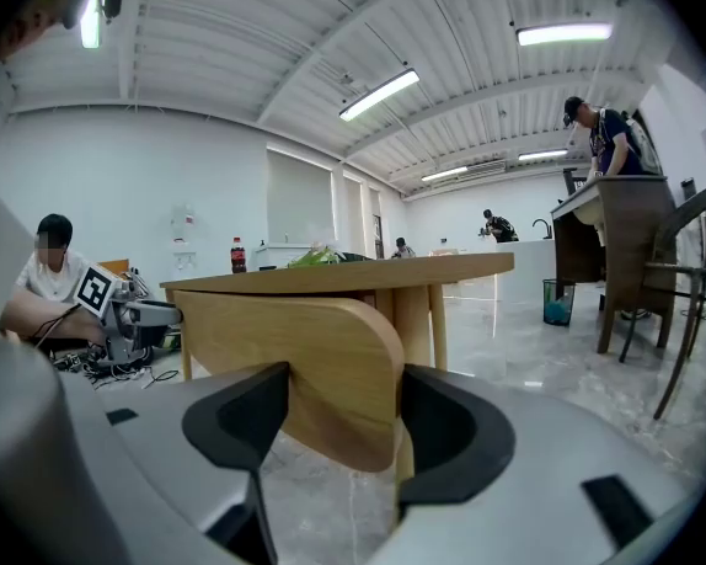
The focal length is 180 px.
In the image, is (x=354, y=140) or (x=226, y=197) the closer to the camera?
(x=226, y=197)

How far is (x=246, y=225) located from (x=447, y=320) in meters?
2.58

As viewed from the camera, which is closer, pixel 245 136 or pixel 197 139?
pixel 197 139

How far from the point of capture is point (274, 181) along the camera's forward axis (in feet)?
8.68

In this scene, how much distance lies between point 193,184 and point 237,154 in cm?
81.6

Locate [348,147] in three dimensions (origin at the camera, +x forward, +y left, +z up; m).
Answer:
(3.384, 0.072, 2.851)

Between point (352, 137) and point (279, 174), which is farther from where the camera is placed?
point (352, 137)

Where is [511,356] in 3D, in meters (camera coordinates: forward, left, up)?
(0.681, -0.724, -0.342)

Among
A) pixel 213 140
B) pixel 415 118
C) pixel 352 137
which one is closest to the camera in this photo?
pixel 213 140

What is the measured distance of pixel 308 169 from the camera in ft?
10.41

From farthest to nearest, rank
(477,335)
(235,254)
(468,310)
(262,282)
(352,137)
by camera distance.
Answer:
(352,137)
(468,310)
(477,335)
(235,254)
(262,282)

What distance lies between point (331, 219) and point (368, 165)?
6.096 ft

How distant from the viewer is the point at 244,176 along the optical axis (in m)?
2.17

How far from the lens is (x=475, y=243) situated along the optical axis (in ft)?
14.89

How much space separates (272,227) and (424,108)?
3.18 meters

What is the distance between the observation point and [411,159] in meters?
3.99

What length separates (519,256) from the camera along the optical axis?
143.3 centimetres

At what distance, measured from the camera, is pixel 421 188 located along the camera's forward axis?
5411 millimetres

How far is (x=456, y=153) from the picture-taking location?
3.51m

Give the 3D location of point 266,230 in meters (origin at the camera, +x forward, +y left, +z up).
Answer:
(2.476, 1.254, 0.746)

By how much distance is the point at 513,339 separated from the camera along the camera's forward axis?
83.2 cm

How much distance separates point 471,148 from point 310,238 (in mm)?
4161

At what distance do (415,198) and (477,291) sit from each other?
4161 mm
